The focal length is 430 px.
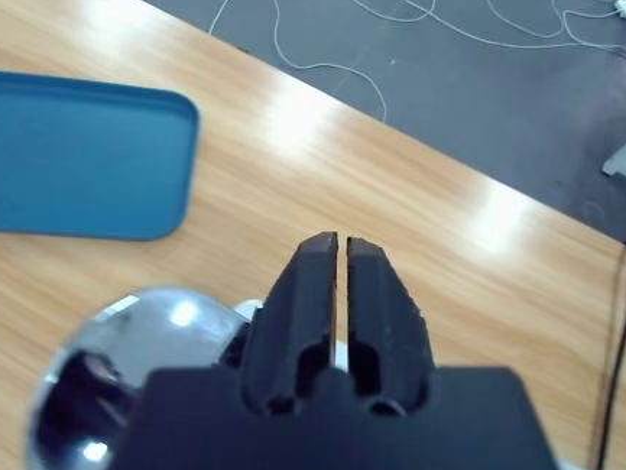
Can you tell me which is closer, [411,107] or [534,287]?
[534,287]

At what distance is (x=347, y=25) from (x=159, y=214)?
1599mm

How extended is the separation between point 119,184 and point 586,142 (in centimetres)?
174.5

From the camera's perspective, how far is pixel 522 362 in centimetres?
36.3

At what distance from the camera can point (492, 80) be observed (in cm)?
171.1

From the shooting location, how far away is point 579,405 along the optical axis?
35.0 cm

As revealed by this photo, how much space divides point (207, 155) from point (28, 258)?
6.85 inches

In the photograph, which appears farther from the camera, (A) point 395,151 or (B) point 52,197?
(A) point 395,151

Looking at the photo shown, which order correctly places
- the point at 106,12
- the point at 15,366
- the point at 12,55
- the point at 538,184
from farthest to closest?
the point at 538,184 → the point at 106,12 → the point at 12,55 → the point at 15,366

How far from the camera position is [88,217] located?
0.377 m

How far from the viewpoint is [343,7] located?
1795mm

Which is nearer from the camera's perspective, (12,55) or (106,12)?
(12,55)

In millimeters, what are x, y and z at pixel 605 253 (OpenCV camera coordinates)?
(309, 19, 437)

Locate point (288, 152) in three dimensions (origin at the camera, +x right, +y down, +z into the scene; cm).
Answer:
(-2.4, -8.3, 44.4)

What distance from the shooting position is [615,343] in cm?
38.5

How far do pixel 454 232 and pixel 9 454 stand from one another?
401 millimetres

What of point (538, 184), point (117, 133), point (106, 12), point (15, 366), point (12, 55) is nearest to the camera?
point (15, 366)

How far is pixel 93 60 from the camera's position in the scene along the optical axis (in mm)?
467

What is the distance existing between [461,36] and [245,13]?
2.878 ft

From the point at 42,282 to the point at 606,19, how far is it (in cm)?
260.2

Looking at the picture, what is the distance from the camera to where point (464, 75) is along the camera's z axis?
1.699m

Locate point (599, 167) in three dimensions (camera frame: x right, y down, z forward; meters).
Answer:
(1.061, -0.253, 1.556)

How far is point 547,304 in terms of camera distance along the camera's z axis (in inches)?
15.61
